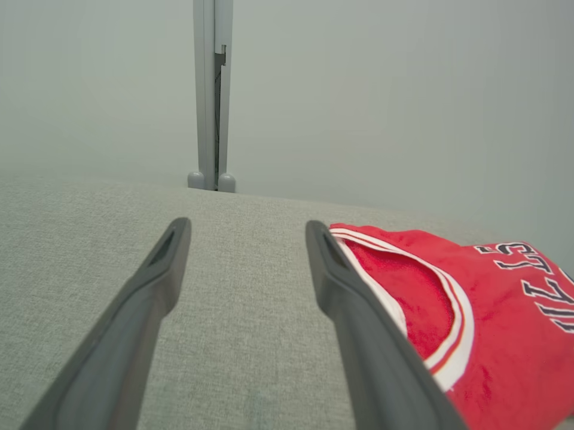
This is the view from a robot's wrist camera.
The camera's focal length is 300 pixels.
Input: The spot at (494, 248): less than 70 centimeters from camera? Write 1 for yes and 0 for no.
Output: 1
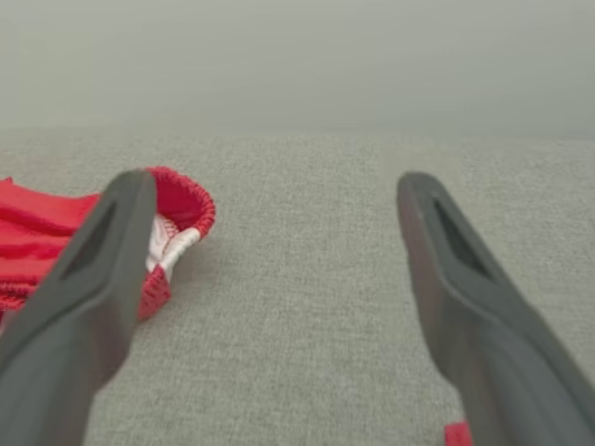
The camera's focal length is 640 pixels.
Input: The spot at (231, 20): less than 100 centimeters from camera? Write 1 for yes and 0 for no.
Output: 1
